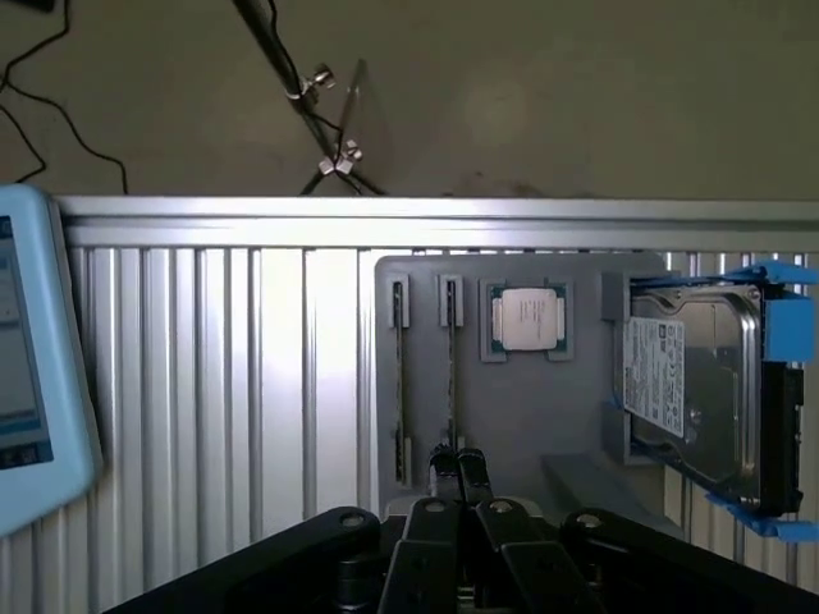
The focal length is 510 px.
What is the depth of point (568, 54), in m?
1.235
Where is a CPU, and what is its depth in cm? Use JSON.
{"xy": [529, 321], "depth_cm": 34.2}
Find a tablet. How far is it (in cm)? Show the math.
Position in the image: (32, 357)
Edge pixels: (51, 200), (51, 512)
Size in pixels = 512 - 200 = 312 px
Actual size ≈ 20.4 cm
Distance = focal length * actual size / size in pixels = 510 * 20.4 / 312 = 33.3 cm
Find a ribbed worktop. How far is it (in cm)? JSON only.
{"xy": [229, 384], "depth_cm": 36.4}
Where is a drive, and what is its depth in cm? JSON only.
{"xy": [691, 384], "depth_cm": 25.2}
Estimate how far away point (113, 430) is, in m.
0.362
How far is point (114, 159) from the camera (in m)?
1.205
